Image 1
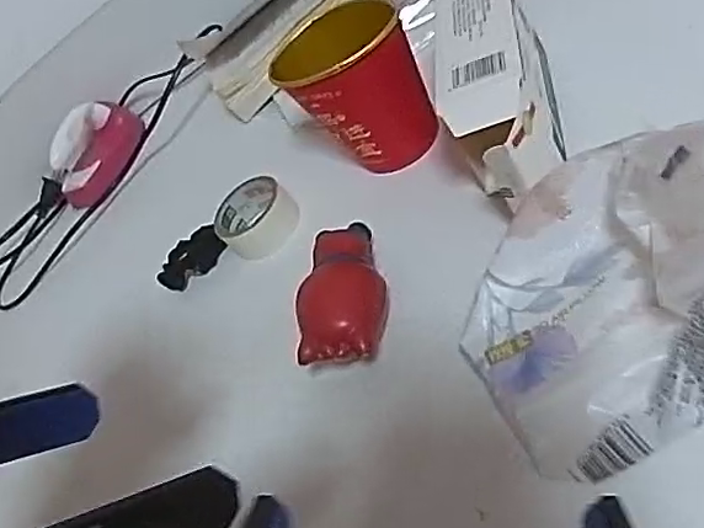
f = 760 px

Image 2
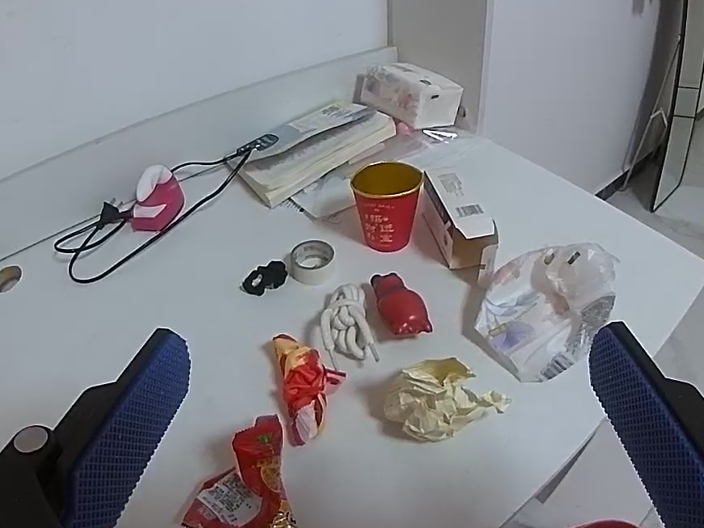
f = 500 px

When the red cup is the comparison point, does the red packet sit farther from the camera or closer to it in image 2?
Closer
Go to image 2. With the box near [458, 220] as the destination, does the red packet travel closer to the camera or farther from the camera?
Farther
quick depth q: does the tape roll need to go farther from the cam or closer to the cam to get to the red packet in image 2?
Closer
